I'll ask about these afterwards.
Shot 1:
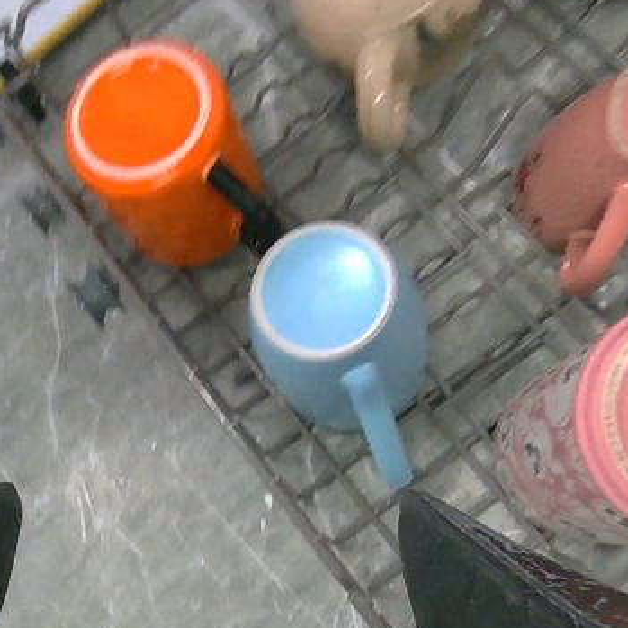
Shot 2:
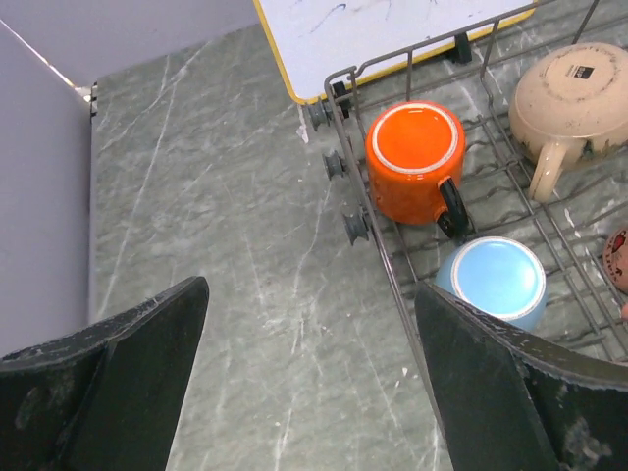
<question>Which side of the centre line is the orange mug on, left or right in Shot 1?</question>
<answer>left</answer>
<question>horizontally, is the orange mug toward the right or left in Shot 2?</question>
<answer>right</answer>
